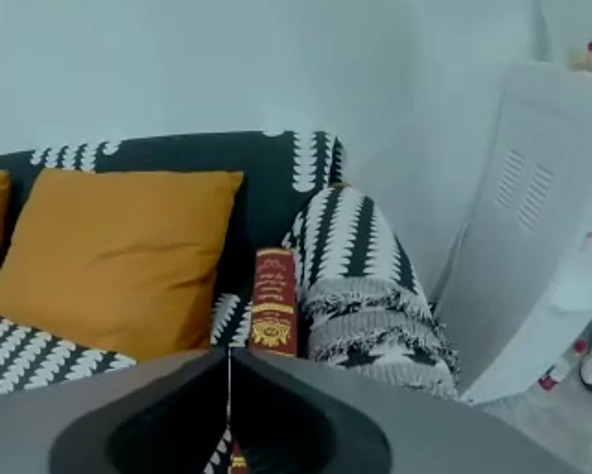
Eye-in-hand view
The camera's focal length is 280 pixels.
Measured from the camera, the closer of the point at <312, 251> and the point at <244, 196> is the point at <312, 251>.
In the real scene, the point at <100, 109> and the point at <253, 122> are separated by 37.7 cm, point to point.
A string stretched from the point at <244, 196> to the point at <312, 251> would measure 19.6 cm.
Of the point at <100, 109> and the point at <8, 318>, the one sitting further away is the point at <100, 109>.
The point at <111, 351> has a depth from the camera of 39.5 cm.
